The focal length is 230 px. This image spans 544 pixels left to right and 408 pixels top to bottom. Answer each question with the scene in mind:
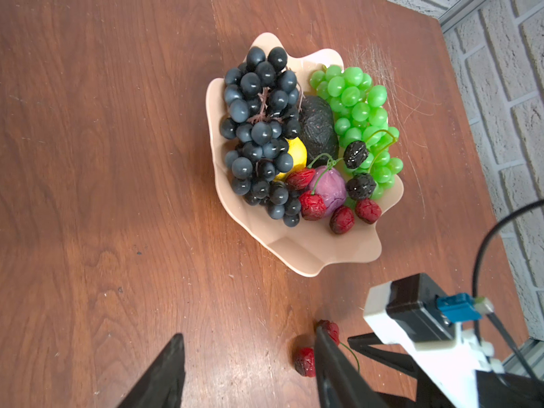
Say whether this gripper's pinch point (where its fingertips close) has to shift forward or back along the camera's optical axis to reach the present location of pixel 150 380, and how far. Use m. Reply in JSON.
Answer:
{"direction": "back", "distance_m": 0.028}

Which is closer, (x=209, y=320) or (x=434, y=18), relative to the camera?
(x=209, y=320)

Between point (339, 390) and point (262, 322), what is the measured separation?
0.202m

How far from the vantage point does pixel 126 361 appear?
7.45 inches

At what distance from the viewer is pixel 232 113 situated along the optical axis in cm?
20.9

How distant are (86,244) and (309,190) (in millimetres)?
221

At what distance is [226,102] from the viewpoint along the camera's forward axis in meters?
0.222

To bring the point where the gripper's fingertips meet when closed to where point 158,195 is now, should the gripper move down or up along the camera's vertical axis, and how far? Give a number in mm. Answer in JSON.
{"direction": "up", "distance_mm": 62}

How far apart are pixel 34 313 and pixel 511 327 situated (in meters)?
0.755

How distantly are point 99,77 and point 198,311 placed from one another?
25.0cm

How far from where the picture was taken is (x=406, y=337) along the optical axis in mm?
177

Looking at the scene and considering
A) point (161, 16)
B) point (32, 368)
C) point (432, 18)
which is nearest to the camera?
point (32, 368)

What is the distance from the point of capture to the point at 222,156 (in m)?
0.222

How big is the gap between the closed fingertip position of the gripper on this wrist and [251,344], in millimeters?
177

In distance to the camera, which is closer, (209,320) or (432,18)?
(209,320)

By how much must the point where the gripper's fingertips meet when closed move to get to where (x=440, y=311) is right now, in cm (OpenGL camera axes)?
(12.6, -1.7, -7.7)

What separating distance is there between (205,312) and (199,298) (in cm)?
1.6

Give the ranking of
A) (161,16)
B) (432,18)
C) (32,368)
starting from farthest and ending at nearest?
1. (432,18)
2. (161,16)
3. (32,368)

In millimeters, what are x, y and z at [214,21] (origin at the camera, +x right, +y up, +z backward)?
(-79, 230, -309)

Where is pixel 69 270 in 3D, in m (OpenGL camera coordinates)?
(-0.178, -0.054, -0.183)

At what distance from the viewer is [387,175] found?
0.284 m

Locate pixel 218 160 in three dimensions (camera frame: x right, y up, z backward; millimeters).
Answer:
(-53, 39, -216)

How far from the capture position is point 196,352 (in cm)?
21.7

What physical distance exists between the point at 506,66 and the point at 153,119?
76.6 centimetres

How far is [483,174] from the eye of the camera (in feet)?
2.031

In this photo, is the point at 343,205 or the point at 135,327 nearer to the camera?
the point at 135,327

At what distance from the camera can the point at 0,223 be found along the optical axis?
0.552ft
